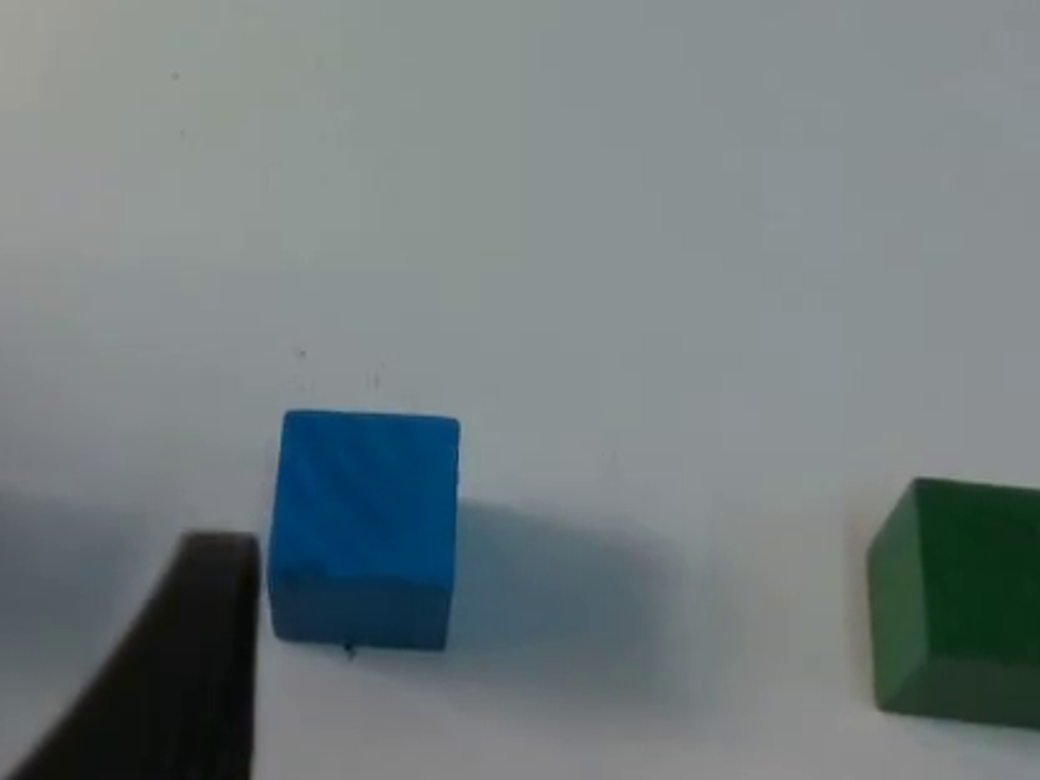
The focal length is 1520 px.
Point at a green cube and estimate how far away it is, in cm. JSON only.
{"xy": [993, 598], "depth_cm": 39.3}
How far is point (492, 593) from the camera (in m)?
0.450
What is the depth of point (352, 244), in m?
0.527
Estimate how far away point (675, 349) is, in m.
0.499
